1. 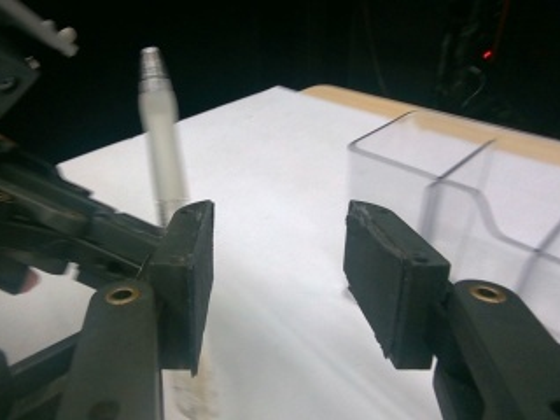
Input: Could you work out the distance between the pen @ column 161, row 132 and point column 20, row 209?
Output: About 51 mm
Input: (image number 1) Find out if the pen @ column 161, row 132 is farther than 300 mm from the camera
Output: No
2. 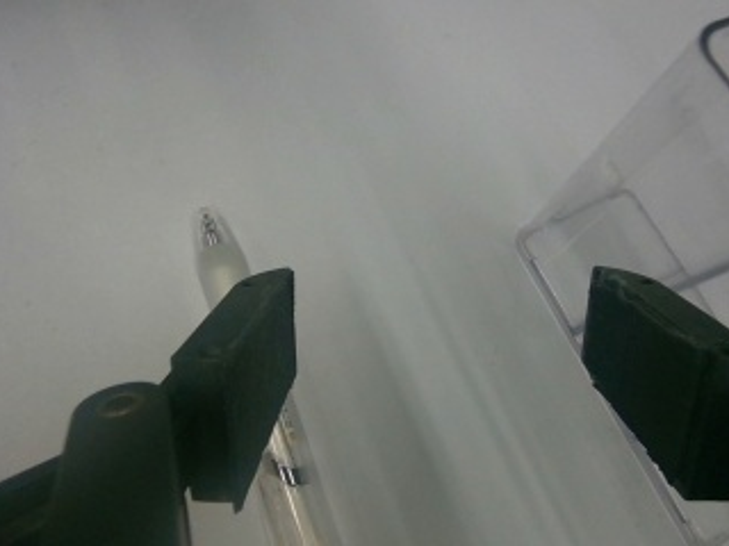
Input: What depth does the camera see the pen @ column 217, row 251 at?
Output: About 179 mm
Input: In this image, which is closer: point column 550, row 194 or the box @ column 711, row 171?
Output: The box @ column 711, row 171
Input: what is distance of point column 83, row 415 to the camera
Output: About 65 mm
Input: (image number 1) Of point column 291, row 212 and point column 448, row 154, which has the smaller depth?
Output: Point column 448, row 154
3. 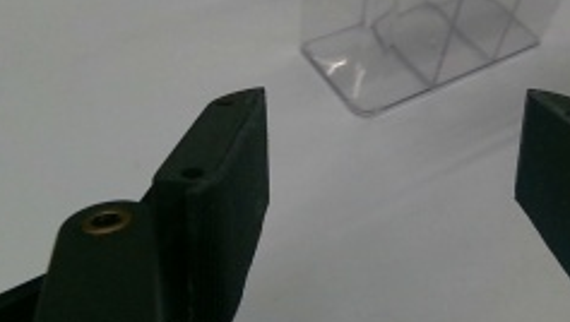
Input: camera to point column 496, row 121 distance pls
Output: About 237 mm
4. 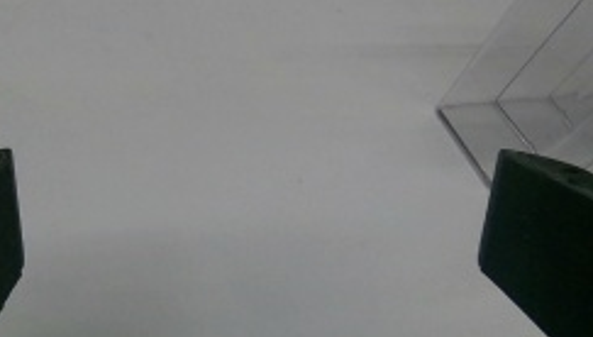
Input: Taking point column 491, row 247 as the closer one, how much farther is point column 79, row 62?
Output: About 121 mm
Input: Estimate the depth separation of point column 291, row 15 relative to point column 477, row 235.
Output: About 61 mm
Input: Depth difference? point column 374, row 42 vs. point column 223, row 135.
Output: About 84 mm
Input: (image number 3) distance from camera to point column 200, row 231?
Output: About 76 mm
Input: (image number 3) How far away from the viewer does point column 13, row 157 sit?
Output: About 222 mm
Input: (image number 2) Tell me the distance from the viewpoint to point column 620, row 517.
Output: About 157 mm
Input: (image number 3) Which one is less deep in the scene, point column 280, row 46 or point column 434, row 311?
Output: Point column 434, row 311
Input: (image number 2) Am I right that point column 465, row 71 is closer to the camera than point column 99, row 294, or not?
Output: No
